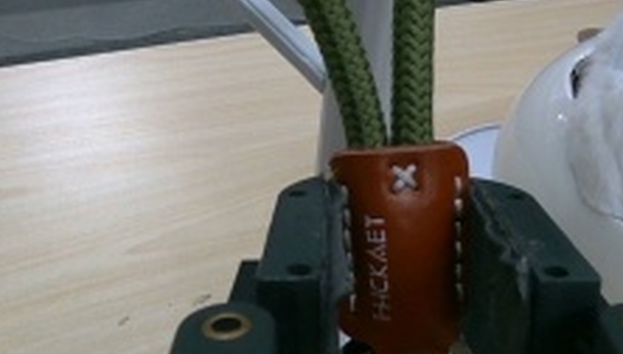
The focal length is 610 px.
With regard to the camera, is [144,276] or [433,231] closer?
[433,231]

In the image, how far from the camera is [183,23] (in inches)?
64.66

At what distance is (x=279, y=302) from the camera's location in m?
0.08

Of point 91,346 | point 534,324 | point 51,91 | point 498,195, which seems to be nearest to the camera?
point 534,324

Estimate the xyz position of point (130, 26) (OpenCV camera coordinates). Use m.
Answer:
(-0.464, -0.388, 1.607)

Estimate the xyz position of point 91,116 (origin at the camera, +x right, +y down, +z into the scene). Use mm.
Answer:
(-121, -33, 344)

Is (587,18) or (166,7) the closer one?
(587,18)

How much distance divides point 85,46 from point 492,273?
1.58 metres

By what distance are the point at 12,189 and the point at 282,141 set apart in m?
0.14

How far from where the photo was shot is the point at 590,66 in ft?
0.65

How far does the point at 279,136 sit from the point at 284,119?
1.5 centimetres

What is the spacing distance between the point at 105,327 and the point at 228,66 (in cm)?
19.5

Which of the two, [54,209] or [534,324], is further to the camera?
[54,209]

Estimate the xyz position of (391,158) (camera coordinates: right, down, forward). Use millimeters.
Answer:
(14, -3, 101)

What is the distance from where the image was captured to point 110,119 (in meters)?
0.34

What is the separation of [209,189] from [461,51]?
0.748 feet

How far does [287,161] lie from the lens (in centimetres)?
33.1

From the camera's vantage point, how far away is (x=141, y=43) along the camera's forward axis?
155.3 centimetres

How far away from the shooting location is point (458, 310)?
10.3 centimetres

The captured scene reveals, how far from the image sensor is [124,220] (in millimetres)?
291

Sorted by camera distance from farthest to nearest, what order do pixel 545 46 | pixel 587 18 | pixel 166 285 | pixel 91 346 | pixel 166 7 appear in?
pixel 166 7
pixel 587 18
pixel 545 46
pixel 166 285
pixel 91 346

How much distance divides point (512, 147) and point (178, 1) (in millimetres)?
1632

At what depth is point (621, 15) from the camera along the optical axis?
0.19 m
